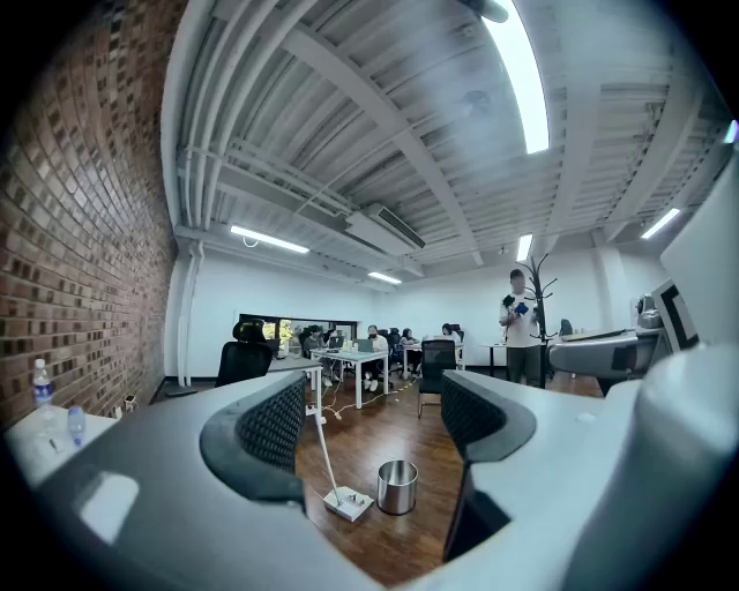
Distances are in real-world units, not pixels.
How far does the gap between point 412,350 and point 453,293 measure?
1.85 metres

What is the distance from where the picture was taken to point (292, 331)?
3.85m

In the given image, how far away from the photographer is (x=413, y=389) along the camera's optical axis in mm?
2806

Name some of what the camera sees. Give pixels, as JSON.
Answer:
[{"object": "dustpan", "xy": [344, 499]}]

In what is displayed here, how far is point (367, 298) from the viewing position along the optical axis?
5.63 metres

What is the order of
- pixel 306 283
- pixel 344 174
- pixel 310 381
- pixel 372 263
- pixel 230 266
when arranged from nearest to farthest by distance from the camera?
1. pixel 344 174
2. pixel 230 266
3. pixel 310 381
4. pixel 306 283
5. pixel 372 263

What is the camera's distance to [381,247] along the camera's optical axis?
10.096ft

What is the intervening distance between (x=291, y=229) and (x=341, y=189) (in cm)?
137.1

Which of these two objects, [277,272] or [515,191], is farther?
[277,272]

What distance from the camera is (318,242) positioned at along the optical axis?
11.374 ft

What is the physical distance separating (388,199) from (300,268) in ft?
7.22

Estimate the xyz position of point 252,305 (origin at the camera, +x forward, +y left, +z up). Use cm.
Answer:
(301.3, 234.7, -29.9)

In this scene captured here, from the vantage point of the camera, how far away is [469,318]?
13.020ft

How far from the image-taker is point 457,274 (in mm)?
4365

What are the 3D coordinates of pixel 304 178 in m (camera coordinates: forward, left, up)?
(1.671, 0.756, 1.244)

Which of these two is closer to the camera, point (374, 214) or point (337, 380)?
point (374, 214)

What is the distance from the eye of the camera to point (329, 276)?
3956 millimetres

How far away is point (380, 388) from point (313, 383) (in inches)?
47.36
